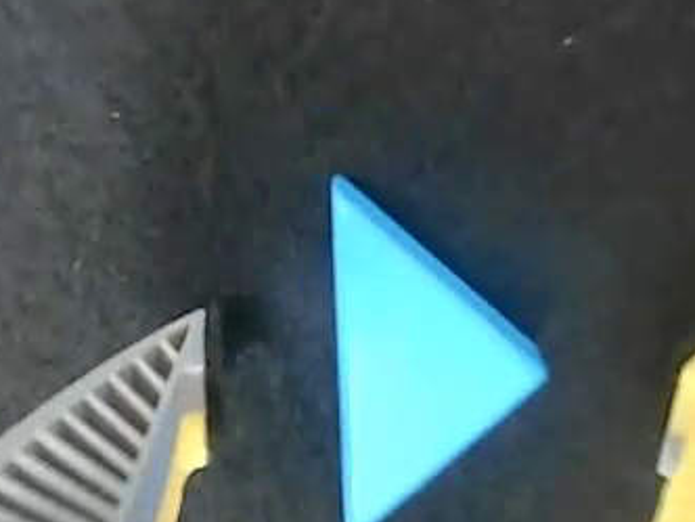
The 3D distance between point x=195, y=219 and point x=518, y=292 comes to 28 mm.
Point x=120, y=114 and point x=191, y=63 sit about 7 mm from each other.
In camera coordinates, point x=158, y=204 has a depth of 77 mm.
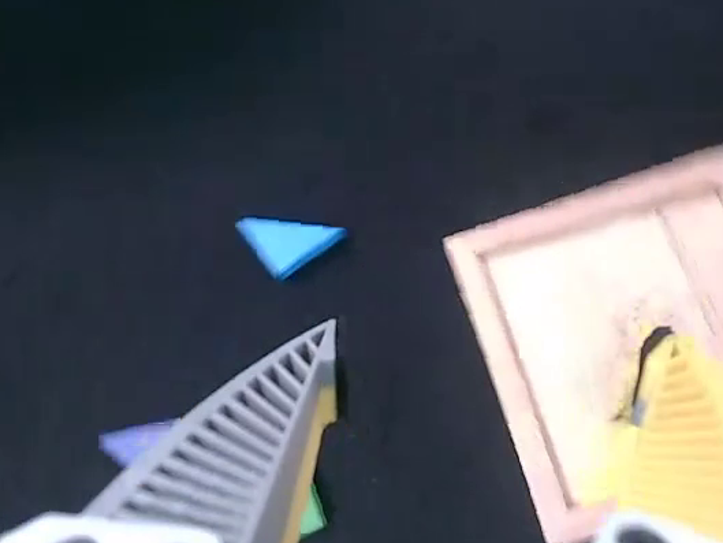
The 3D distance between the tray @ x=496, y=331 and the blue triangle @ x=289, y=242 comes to 96 mm.
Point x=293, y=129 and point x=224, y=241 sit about 65 mm from each other.
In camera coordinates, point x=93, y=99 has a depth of 334 mm.
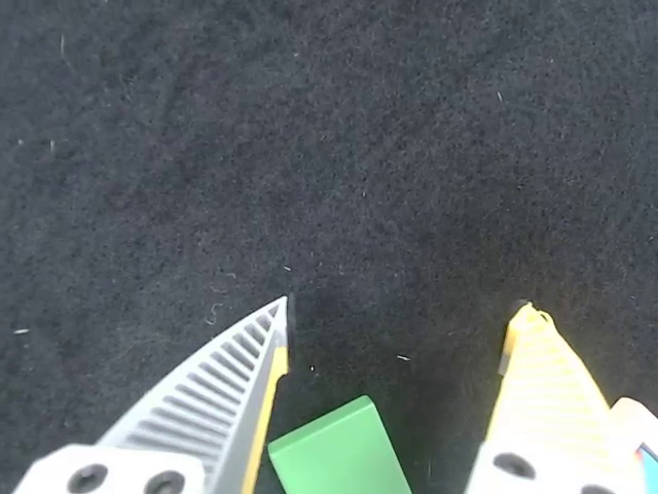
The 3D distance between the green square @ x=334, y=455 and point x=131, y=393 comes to 63 mm.
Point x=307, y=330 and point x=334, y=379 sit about 18 mm from each other.
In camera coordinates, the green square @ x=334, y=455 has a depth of 140 mm.
